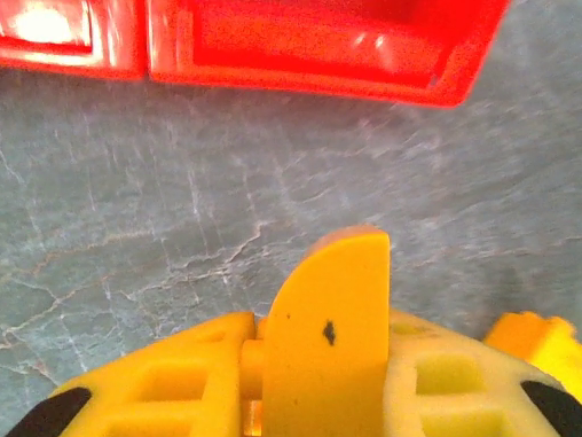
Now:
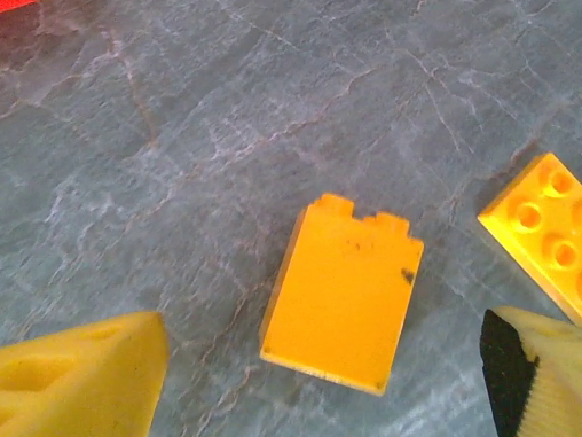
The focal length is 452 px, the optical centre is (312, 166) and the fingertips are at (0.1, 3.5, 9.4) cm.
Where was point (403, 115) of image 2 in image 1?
out of view
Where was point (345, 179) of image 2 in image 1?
[539, 303]
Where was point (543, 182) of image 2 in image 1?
out of view
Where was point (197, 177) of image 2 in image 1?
[451, 256]
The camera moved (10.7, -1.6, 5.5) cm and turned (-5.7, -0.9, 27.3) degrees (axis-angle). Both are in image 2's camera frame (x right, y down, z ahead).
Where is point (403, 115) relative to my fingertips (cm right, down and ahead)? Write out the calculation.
Match in image 1: out of view, so can't triangulate
Depth ≈ 15.5 cm
Right of the camera = (x - centre x) * depth / focal length = (403 - 312) * 15.5 / 452 = 3.1 cm
Down from the camera = (y - centre y) * depth / focal length = (115 - 166) * 15.5 / 452 = -1.7 cm
From the fingertips = (right, down, depth) - fingertips = (3.1, -1.7, 15.5) - (0.1, 3.5, 9.4) = (3.0, -5.2, 6.1) cm
Between the fingers? no
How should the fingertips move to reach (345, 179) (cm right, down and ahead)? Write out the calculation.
Match in image 1: (539, 303)
Lens distortion: small
With the camera's turn undone = (539, 303) rotated by (5.7, 0.9, -27.3) degrees = (572, 139)
Parallax in x = 572 - 345 = 227 px
Pixels from centre = 572 - 312 = 260 px
Depth = (focal length * move right - pixels from centre * move ahead) / parallax = (452 * 10.7 - 260 * 5.5) / 227 = (4836.4 - 1430) / 227 = 3406.4 / 227 = 15.0 cm
Right of the camera = (x - centre x) * depth / focal length = (345 - 312) * 15.0 / 452 = 1.1 cm
Down from the camera = (y - centre y) * depth / focal length = (179 - 166) * 15.0 / 452 = 0.4 cm
From the fingertips = (right, down, depth) - fingertips = (1.1, 0.4, 15.0) - (0.1, 3.5, 9.4) = (1.0, -3.1, 5.6) cm
Between the fingers? no
